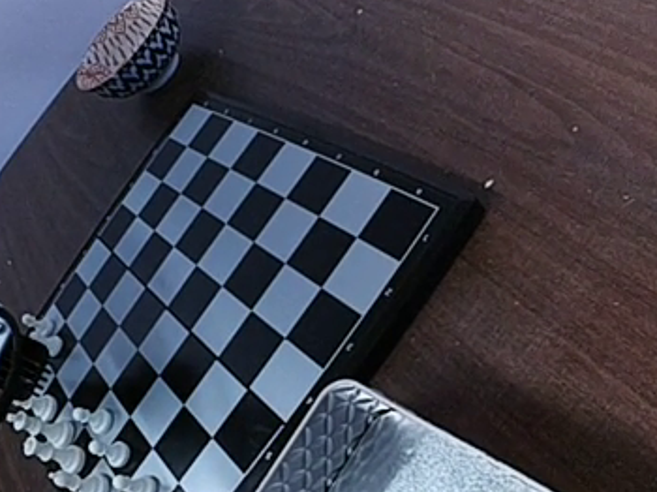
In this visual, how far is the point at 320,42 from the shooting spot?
18.03 inches

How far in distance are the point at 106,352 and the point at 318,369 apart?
170mm

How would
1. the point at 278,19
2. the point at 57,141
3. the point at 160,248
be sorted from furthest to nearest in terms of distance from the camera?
the point at 57,141 > the point at 278,19 > the point at 160,248

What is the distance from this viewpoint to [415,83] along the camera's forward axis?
0.382 metres

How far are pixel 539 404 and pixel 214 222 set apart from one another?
0.754 feet

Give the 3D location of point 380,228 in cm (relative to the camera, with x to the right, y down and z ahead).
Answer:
(2.6, -0.9, 32.3)

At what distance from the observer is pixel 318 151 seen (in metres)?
0.376

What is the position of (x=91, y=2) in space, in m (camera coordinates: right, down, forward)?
(-0.299, -0.320, 0.746)

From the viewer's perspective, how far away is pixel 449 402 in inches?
10.81

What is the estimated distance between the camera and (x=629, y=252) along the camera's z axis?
0.851 feet

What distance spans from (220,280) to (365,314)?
0.345 ft

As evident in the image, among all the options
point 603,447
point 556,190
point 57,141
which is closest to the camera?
point 603,447

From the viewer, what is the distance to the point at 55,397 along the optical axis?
406 millimetres

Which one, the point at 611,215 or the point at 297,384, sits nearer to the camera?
the point at 611,215

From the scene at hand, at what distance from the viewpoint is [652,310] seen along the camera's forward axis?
243mm

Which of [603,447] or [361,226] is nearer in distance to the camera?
[603,447]

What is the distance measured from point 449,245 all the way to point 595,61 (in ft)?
0.437

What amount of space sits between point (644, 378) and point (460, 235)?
0.111 metres

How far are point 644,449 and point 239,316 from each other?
0.218 m

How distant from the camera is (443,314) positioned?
0.976ft

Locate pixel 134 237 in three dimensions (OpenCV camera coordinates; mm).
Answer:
(-138, -7, 440)

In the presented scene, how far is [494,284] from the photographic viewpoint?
0.953 feet

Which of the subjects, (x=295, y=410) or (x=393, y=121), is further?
(x=393, y=121)
